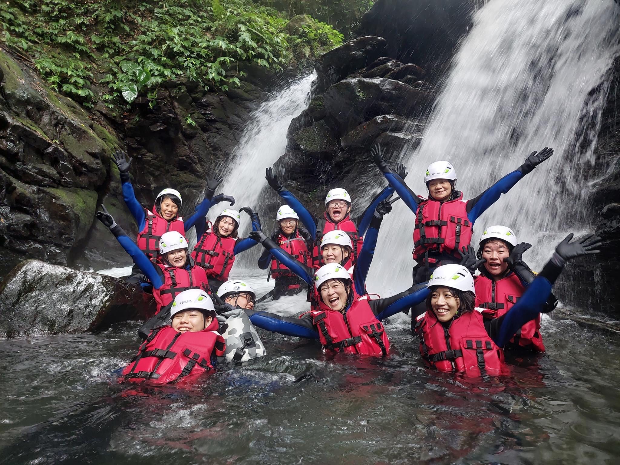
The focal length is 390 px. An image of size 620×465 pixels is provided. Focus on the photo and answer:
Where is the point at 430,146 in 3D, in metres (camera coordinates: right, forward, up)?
(3.01, 9.77, 2.17)

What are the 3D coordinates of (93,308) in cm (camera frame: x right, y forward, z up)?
(-317, 570, -111)

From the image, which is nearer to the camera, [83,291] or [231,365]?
[231,365]

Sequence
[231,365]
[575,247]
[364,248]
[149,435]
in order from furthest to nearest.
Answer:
[364,248] → [231,365] → [575,247] → [149,435]

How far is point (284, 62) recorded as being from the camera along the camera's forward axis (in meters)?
15.3

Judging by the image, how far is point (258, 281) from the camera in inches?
382

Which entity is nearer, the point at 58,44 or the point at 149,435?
the point at 149,435

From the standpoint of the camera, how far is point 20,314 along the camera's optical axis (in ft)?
17.4

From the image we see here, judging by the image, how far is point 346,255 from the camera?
534 centimetres

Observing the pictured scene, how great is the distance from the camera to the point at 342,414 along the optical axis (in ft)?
9.53

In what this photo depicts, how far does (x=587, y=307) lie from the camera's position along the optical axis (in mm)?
5680

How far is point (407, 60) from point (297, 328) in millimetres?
10939

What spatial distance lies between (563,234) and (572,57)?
4.90 metres

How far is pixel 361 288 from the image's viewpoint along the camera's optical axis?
5.37 metres

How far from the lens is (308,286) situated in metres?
5.58

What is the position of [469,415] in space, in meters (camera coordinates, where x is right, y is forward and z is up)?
(1.14, 2.80, -1.32)

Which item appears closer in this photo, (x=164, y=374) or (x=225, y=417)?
(x=225, y=417)

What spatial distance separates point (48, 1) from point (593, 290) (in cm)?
1830

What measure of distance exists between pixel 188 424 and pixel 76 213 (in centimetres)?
830

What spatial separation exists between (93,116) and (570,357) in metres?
13.8

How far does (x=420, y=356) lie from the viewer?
4332 mm

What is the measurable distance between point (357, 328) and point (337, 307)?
0.32 metres

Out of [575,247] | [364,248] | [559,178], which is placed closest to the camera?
[575,247]
